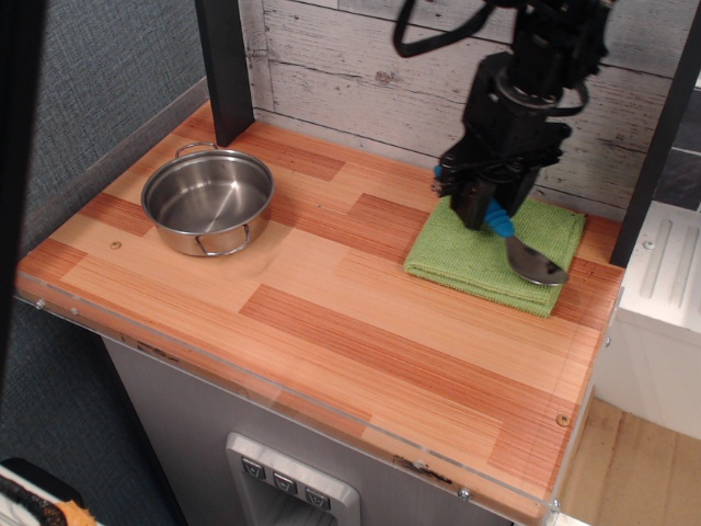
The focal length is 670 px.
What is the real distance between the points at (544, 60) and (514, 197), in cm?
11.6
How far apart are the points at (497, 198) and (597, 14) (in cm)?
16.3
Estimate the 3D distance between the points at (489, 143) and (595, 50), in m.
0.084
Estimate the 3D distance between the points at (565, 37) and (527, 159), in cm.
9.4
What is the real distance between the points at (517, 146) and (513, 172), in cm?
3.6
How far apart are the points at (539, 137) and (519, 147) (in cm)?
2.7
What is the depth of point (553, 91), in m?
0.390
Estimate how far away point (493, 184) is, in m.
0.434
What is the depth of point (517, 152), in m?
0.425
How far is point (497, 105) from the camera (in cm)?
40.9
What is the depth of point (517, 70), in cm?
38.7
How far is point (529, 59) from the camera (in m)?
0.377
